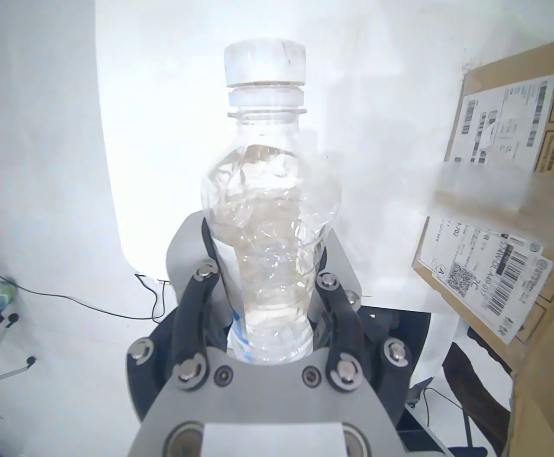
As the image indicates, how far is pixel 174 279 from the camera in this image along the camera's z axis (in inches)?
3.91

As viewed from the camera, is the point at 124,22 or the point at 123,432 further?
the point at 123,432

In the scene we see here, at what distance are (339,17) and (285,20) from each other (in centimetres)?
5.4

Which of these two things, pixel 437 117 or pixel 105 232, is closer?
pixel 437 117

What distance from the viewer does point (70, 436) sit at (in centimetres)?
171.4

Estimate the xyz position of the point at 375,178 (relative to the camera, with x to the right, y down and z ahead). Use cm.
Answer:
(12.7, -6.2, 24.4)

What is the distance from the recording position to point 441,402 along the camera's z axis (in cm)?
123.8

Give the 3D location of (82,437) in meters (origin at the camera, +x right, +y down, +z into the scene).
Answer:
(-1.804, 2.003, 1.703)

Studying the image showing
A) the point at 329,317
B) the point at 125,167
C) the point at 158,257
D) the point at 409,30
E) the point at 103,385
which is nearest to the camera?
the point at 329,317

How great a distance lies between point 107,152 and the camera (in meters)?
0.253

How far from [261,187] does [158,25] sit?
258 millimetres

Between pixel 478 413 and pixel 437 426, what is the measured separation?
103.6 centimetres

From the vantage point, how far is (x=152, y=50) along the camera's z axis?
207mm

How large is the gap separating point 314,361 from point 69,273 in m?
1.532

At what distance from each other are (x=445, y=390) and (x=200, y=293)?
188.0 centimetres

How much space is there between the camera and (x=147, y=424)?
49mm

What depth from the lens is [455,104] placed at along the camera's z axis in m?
0.207

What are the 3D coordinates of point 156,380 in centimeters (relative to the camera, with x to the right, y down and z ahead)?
(-3.6, 4.7, 6.2)

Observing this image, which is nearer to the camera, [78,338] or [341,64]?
[341,64]

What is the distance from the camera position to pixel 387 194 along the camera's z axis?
250mm

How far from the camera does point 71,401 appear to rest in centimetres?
153.0

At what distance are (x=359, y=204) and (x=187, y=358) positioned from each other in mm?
251

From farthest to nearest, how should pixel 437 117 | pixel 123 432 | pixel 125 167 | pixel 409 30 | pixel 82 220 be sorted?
pixel 123 432
pixel 82 220
pixel 125 167
pixel 437 117
pixel 409 30
